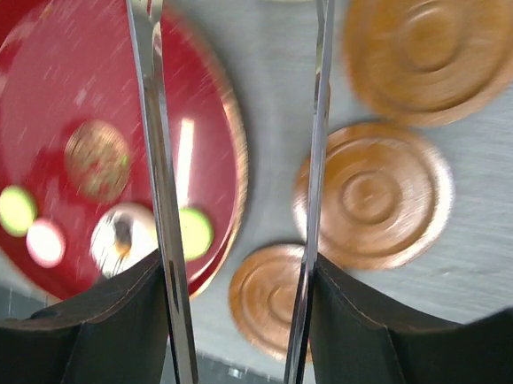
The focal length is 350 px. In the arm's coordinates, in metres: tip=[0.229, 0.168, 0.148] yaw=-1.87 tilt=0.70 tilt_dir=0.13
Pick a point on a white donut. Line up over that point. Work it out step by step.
White donut: at (124, 234)
Going straight down, the gripper lands at: (294, 198)
Offset right in the image ≈ -0.136 m
Offset up in the image ≈ -0.036 m
Image right, in the arm's axes = (cos(yaw), sin(yaw)) = (cos(-1.87), sin(-1.87)) = (-0.295, -0.956)
Image up, in the arm's axes = (-sin(yaw), cos(yaw)) = (0.956, -0.295)
Move = offset right × image right + offset up × image up = -0.136 × (-0.295, -0.956) + (-0.036) × (0.956, -0.295) = (0.006, 0.141) m
Target = tip + move = (0.229, 0.168) + (0.006, 0.141) = (0.235, 0.309) m
Length of the move = √(0.006² + 0.141²) = 0.141 m
Lined up before the move (within 0.02 m)? 0.141 ≥ 0.02, so no
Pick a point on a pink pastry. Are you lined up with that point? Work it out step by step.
Pink pastry: at (45, 239)
Going straight down, the gripper lands at: (294, 198)
Offset right in the image ≈ -0.254 m
Offset up in the image ≈ -0.062 m
Image right, in the arm's axes = (cos(yaw), sin(yaw)) = (cos(-1.87), sin(-1.87)) = (-0.295, -0.956)
Image up, in the arm's axes = (-sin(yaw), cos(yaw)) = (0.956, -0.295)
Move = offset right × image right + offset up × image up = -0.254 × (-0.295, -0.956) + (-0.062) × (0.956, -0.295) = (0.016, 0.261) m
Target = tip + move = (0.229, 0.168) + (0.016, 0.261) = (0.245, 0.429) m
Length of the move = √(0.016² + 0.261²) = 0.261 m
Lined up (within 0.02 m)? 0.261 ≥ 0.02, so no
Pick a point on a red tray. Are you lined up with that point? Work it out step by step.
Red tray: at (47, 66)
Going straight down, the gripper lands at: (294, 198)
Offset right in the image ≈ -0.228 m
Offset up in the image ≈ 0.104 m
Image right, in the arm's axes = (cos(yaw), sin(yaw)) = (cos(-1.87), sin(-1.87)) = (-0.295, -0.956)
Image up, in the arm's axes = (-sin(yaw), cos(yaw)) = (0.956, -0.295)
Move = offset right × image right + offset up × image up = -0.228 × (-0.295, -0.956) + 0.104 × (0.956, -0.295) = (0.167, 0.187) m
Target = tip + move = (0.229, 0.168) + (0.167, 0.187) = (0.396, 0.355) m
Length of the move = √(0.167² + 0.187²) = 0.251 m
Lined up (within 0.02 m)? 0.251 ≥ 0.02, so no
